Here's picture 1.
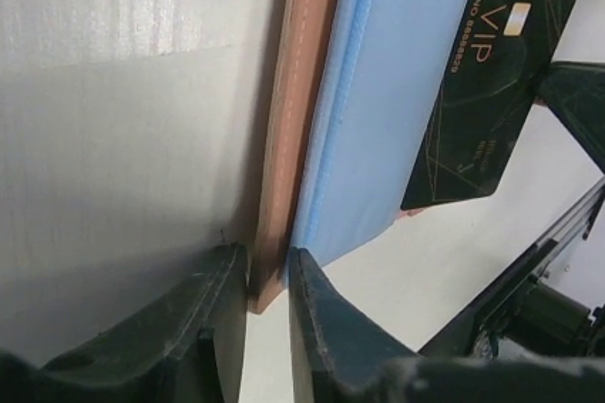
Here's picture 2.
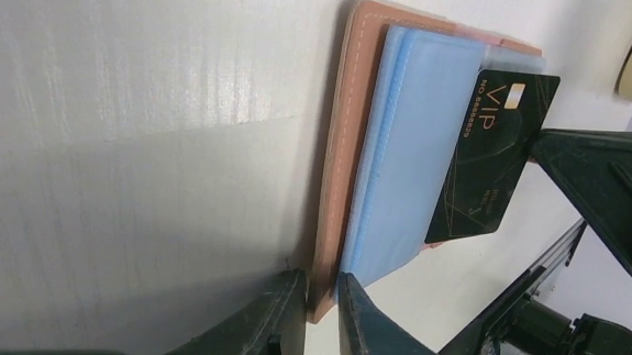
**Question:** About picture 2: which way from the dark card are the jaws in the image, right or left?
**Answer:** Left

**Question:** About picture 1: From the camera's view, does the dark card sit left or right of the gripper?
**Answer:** Right

